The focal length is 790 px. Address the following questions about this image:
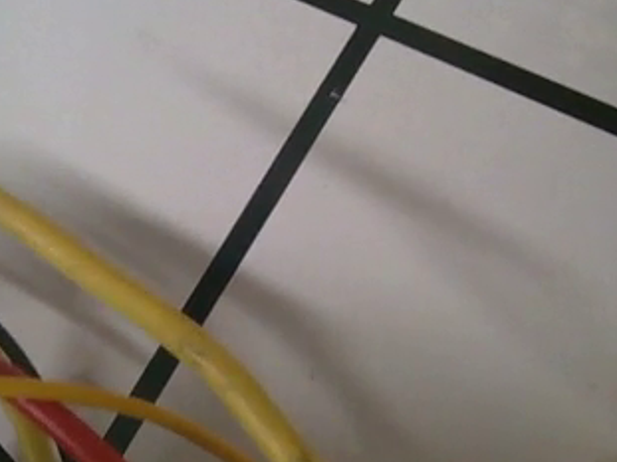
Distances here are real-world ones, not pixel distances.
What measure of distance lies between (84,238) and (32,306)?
13 millimetres

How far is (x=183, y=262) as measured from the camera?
11.4 centimetres

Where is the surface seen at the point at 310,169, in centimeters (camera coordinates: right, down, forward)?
(0.0, -0.9, 11.5)

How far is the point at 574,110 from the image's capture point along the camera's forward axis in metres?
0.111

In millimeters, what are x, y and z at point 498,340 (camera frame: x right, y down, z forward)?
(25, 14, 104)

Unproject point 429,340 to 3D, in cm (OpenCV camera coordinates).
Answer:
(1.6, 1.5, 10.5)

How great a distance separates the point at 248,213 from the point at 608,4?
6.0 cm

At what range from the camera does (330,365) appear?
0.106 metres

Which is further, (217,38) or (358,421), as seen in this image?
(217,38)

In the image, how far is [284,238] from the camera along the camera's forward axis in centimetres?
11.2

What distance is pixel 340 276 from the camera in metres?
0.110

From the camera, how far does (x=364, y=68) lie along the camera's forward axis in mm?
118

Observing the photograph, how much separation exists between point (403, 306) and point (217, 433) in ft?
0.101

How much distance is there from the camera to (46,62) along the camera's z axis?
0.128 metres

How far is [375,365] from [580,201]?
0.035 meters

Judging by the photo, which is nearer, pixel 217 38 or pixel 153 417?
pixel 153 417

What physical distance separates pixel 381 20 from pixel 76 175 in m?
0.053

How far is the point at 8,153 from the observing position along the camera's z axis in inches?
4.89

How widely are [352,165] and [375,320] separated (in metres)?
0.023

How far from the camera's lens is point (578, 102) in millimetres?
111
